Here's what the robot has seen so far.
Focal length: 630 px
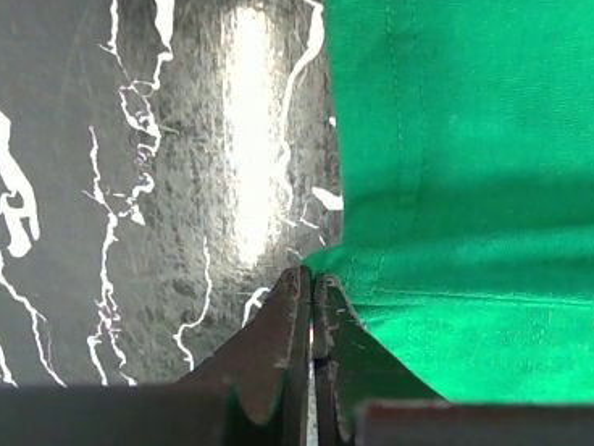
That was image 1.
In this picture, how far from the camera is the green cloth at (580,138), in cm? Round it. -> 17 centimeters
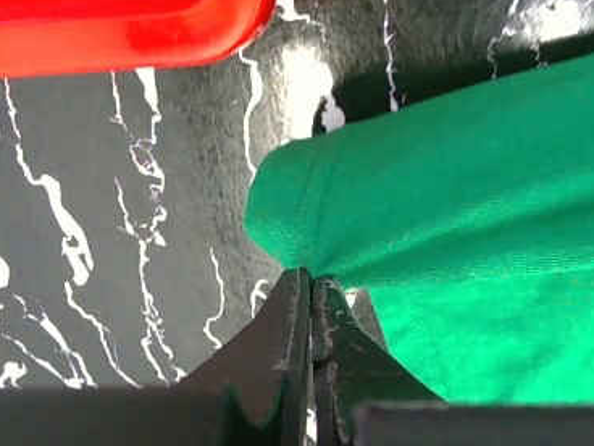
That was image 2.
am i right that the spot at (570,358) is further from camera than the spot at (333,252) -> yes
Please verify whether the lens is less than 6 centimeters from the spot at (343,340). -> no
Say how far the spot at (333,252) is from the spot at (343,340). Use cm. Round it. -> 6 centimeters
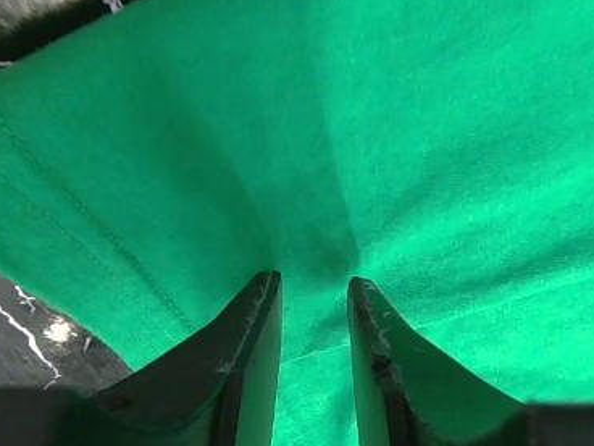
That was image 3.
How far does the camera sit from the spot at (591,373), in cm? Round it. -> 20 centimeters
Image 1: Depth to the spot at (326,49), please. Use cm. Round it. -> 17 centimeters
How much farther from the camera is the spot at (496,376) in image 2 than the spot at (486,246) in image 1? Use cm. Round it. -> 7 centimeters
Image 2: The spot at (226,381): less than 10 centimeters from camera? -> yes
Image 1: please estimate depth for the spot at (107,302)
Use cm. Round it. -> 22 centimeters
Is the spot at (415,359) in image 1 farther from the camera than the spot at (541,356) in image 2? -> no
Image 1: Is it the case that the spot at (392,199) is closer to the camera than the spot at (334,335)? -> no
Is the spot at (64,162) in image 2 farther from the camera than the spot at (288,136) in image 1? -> yes
